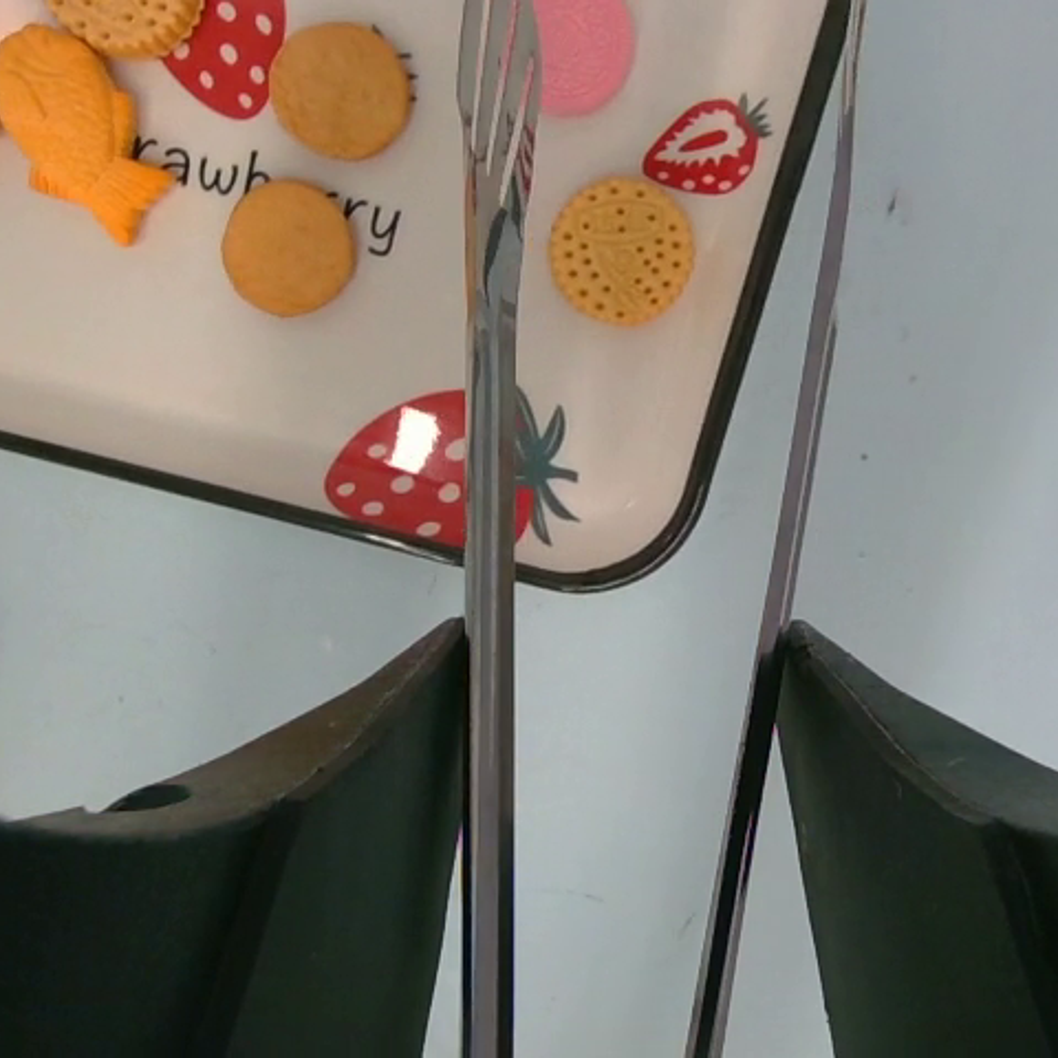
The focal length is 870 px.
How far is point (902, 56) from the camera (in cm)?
28.9
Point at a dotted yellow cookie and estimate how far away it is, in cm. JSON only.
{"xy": [624, 243], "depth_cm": 28.6}
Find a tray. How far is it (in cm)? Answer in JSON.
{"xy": [80, 351], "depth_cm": 28.8}
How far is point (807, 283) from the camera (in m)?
0.30
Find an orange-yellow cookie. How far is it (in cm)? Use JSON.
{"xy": [60, 104], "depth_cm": 25.9}
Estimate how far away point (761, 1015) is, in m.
0.37
